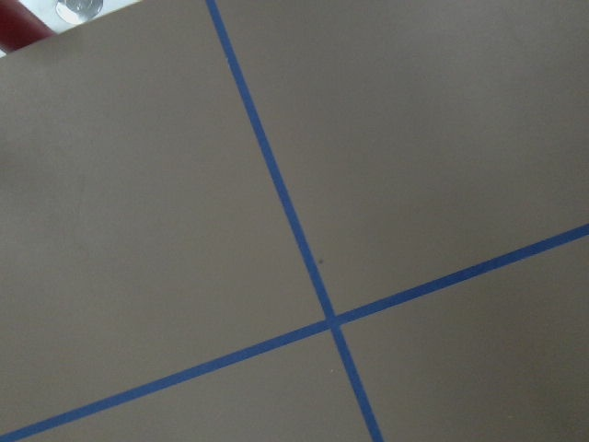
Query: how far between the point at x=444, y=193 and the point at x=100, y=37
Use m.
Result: 0.394 metres
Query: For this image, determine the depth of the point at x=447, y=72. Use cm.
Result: 42.3 centimetres
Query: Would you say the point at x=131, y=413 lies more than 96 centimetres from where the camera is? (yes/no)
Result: no
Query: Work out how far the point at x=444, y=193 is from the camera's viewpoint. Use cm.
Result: 40.9 centimetres
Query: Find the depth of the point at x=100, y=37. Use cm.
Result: 45.7 centimetres
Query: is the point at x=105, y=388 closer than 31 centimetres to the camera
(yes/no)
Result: no
